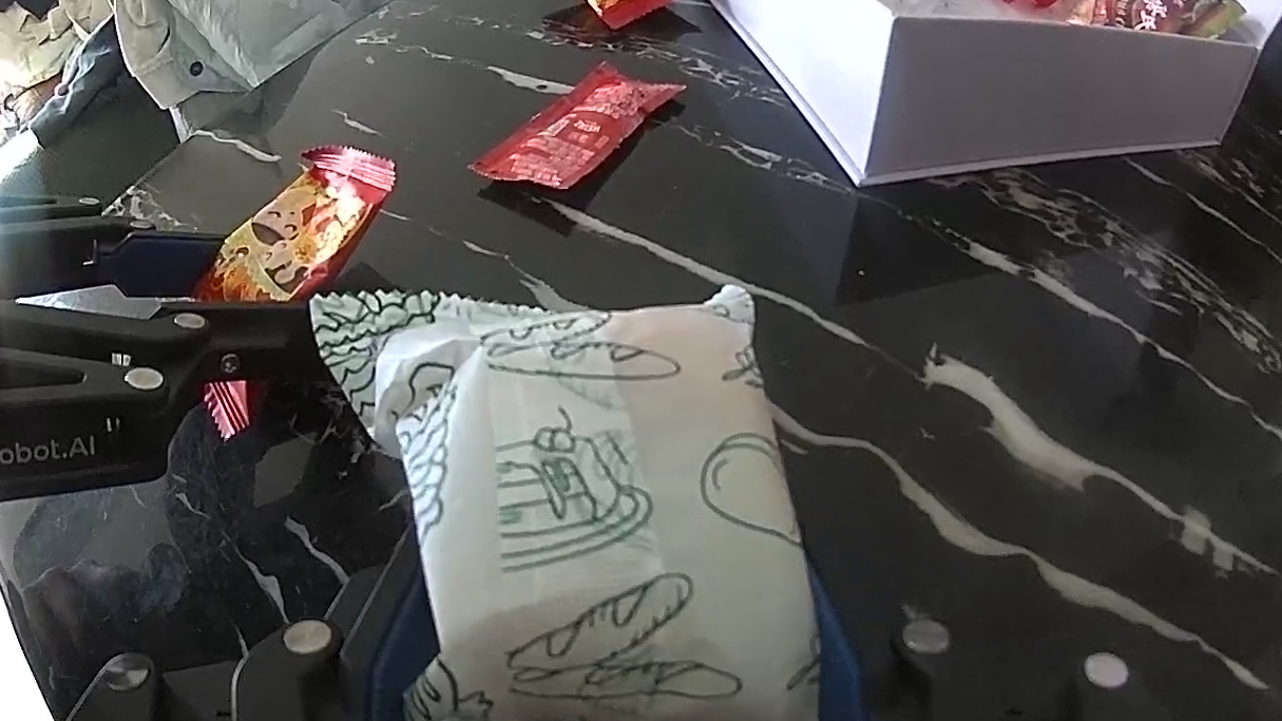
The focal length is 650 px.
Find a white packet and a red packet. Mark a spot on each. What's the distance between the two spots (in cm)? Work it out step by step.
White packet: pixel (610, 541), depth ≈ 8.5 cm
Red packet: pixel (563, 140), depth ≈ 20.4 cm
Difference across the image ≈ 9.3 cm
Depth difference = 20.4 - 8.5 = 11.9 cm
Straight-line distance = sqrt(difference across the image^2 + depth difference^2) = sqrt(9.3^2 + 11.9^2) = 15.1 cm
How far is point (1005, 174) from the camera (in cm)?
19.0
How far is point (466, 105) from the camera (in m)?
0.24
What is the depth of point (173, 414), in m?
0.10
